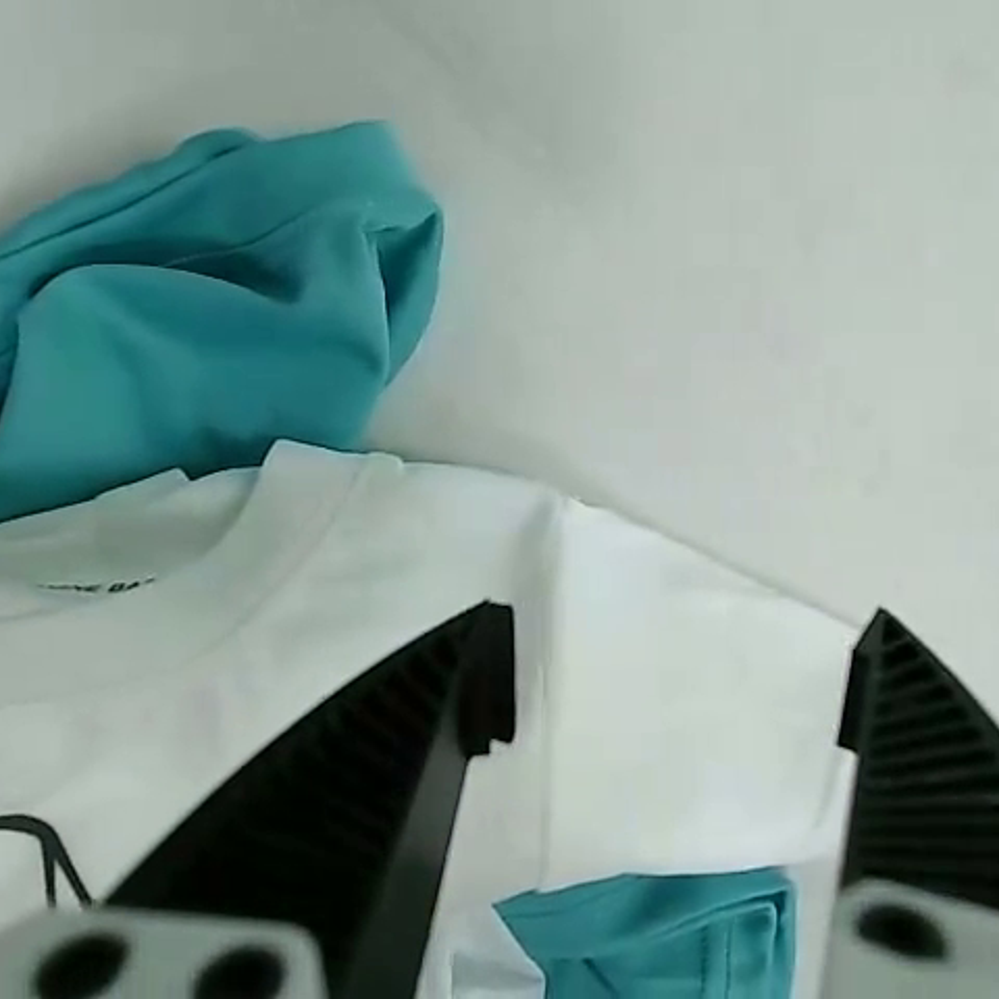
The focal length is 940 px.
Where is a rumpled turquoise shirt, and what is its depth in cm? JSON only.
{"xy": [165, 315], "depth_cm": 20.8}
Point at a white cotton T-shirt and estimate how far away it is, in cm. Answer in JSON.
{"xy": [205, 623], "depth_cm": 19.3}
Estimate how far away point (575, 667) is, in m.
0.216
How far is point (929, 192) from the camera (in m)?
0.231
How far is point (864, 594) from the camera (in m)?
0.237
